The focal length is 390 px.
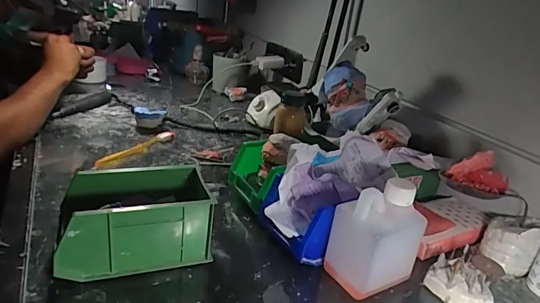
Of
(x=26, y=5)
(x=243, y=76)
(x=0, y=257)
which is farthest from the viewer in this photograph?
(x=243, y=76)

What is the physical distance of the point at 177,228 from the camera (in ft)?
1.45

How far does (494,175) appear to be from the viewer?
0.50 meters

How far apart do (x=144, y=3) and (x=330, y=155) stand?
251.7 centimetres

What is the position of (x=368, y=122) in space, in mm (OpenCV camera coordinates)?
(162, -48, 647)

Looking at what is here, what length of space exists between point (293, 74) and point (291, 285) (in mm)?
737

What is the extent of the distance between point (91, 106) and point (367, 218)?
0.75 metres

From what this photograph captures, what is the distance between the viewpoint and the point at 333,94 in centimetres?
69.8

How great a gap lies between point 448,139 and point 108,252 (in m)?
0.53

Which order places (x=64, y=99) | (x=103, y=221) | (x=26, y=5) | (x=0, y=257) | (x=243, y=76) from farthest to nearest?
1. (x=243, y=76)
2. (x=64, y=99)
3. (x=26, y=5)
4. (x=0, y=257)
5. (x=103, y=221)

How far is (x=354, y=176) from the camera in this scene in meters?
0.56

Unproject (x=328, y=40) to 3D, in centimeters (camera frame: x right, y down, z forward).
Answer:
(12.5, -23.5, 83.2)

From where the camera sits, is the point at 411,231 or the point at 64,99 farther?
the point at 64,99

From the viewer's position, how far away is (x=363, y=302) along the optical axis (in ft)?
1.47

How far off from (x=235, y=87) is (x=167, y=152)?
40.5cm

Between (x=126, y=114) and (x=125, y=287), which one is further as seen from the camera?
(x=126, y=114)

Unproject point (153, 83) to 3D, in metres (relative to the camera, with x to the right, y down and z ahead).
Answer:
(-0.359, -0.210, 1.206)

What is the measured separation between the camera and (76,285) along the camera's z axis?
415 millimetres

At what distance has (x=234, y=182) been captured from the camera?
0.62 metres

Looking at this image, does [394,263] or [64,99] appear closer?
[394,263]

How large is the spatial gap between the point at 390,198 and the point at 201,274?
23.6cm

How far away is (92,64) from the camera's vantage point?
3.129ft

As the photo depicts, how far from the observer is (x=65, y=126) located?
807 mm
